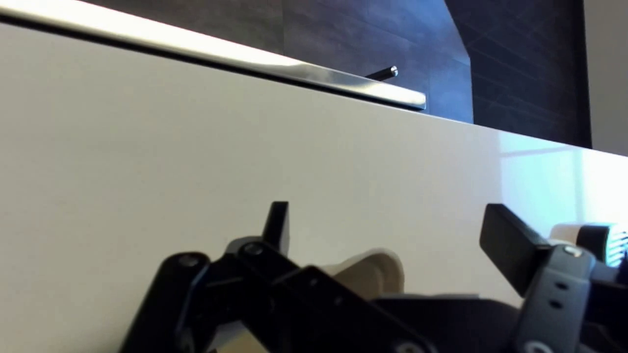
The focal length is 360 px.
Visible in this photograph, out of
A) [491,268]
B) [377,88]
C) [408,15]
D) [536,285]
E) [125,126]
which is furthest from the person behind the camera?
[408,15]

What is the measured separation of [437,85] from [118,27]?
67.37 inches

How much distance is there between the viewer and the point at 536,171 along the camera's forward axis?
0.483 metres

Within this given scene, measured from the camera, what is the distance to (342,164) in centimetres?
25.9

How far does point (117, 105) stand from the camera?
169 mm

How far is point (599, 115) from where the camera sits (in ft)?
9.022

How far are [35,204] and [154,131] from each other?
5.7cm

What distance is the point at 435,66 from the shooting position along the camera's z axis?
170.5cm

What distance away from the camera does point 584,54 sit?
2858 mm

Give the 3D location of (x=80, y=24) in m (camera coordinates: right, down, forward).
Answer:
(-0.109, -0.071, 0.166)

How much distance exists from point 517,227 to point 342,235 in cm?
13.6

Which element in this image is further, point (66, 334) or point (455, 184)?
point (455, 184)

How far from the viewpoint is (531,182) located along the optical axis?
18.59 inches

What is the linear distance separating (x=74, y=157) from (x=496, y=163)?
402mm

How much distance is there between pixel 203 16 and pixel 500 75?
1766 mm

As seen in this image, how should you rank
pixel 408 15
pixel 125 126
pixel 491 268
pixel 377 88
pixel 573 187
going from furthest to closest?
pixel 408 15 > pixel 573 187 > pixel 491 268 > pixel 377 88 > pixel 125 126

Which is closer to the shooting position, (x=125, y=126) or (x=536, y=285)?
(x=536, y=285)

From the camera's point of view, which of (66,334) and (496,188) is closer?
(66,334)

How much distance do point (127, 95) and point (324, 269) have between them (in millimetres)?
156

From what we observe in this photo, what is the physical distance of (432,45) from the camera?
67.09 inches

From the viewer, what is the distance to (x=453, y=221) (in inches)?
13.74

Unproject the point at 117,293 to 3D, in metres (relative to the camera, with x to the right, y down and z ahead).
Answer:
(-0.090, 0.053, 0.164)

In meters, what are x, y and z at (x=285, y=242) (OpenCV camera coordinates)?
(-0.012, 0.026, 0.145)
